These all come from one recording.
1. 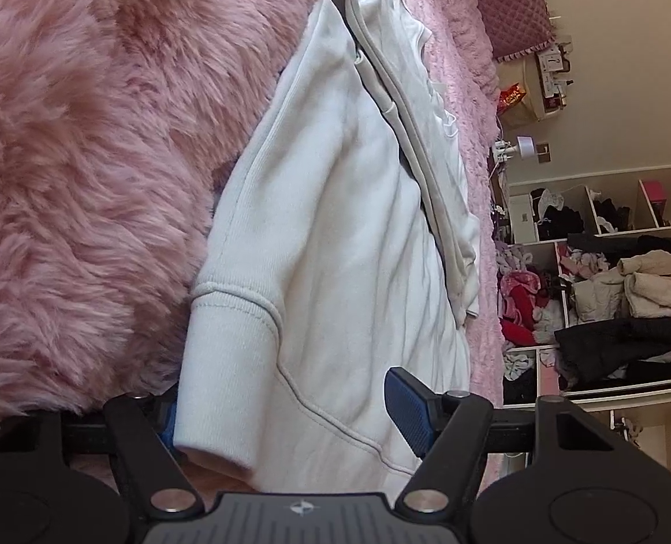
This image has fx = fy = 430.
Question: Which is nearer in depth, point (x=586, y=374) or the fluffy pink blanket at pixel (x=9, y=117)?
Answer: fluffy pink blanket at pixel (x=9, y=117)

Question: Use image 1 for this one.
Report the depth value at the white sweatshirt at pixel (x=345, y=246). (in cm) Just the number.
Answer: 25

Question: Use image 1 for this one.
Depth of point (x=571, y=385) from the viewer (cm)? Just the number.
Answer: 210

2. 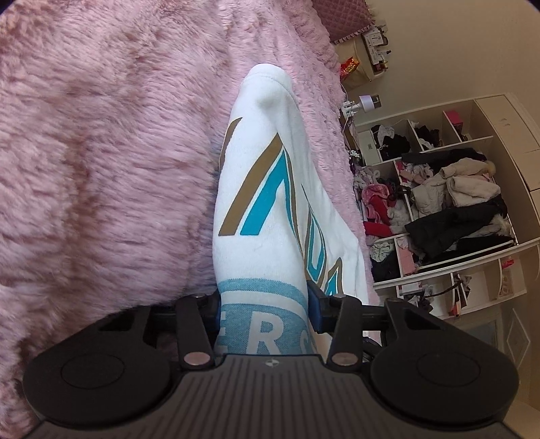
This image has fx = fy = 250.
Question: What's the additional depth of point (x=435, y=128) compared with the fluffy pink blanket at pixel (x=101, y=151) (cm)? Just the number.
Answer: 229

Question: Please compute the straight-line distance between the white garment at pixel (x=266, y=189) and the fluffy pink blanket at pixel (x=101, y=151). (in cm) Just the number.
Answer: 8

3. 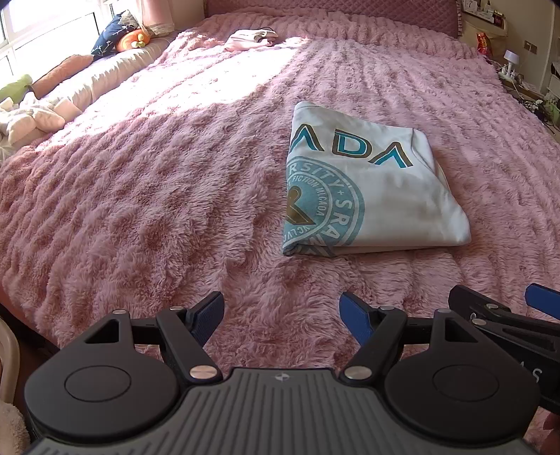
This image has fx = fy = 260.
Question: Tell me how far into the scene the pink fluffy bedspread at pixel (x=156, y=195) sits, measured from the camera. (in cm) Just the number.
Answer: 41

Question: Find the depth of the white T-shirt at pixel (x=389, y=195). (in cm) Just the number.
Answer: 33

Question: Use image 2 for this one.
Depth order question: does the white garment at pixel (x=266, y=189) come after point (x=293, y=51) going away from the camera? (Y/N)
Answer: N

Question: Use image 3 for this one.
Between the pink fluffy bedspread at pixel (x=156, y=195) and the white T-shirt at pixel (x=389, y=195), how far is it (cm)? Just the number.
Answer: 36

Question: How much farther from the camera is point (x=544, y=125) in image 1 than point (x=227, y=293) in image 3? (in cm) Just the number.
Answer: 225

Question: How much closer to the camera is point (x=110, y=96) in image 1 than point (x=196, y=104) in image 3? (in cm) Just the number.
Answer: 52

